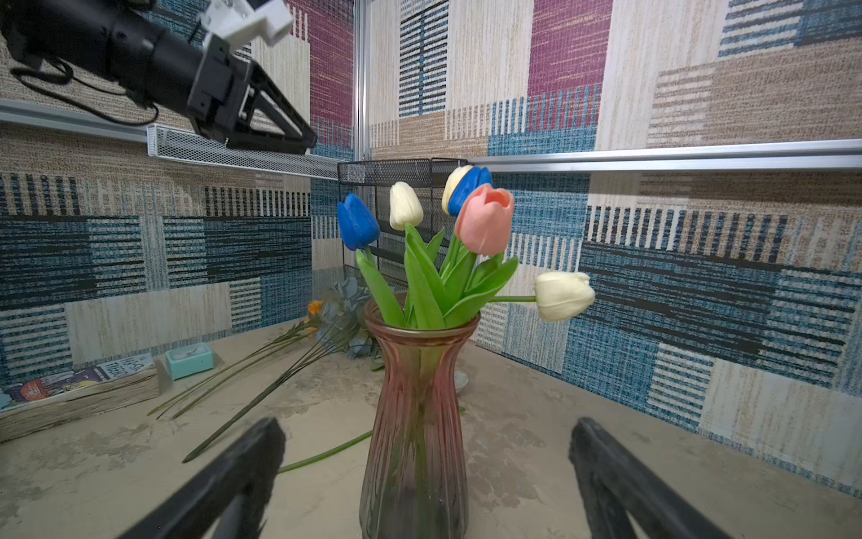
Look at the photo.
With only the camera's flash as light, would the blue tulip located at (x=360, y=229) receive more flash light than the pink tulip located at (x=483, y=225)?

No

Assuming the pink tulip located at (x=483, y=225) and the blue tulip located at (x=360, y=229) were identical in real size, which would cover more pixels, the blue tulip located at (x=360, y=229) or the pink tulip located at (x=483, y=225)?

The pink tulip

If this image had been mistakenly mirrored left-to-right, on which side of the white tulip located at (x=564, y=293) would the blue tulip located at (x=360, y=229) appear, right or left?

Right

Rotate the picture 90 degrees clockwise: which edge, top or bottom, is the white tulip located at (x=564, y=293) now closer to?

Bottom

